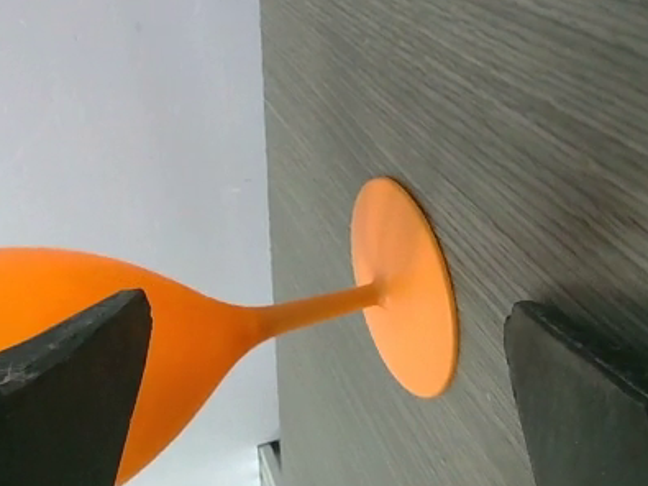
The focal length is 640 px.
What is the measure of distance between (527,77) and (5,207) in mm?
340

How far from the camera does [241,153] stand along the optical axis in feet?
1.370

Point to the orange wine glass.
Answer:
(406, 289)

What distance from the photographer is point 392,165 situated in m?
0.202

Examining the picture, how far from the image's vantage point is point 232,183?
42.8 centimetres

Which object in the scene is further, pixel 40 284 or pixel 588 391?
pixel 40 284

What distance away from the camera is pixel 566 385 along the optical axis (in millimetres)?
116

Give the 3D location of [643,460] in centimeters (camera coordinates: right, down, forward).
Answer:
(4.4, 3.0, 8.7)

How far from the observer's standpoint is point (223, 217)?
1.446ft

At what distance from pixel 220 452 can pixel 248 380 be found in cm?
9.0

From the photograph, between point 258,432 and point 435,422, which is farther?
point 258,432

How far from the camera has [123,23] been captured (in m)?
0.347

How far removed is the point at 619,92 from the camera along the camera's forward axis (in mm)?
108

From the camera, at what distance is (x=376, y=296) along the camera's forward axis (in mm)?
224

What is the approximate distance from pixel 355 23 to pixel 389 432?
0.510ft

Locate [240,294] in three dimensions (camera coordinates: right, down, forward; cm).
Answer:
(-6.2, 3.8, 48.3)

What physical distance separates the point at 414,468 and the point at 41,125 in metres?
0.273

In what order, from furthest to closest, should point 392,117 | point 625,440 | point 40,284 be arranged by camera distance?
point 392,117 → point 40,284 → point 625,440
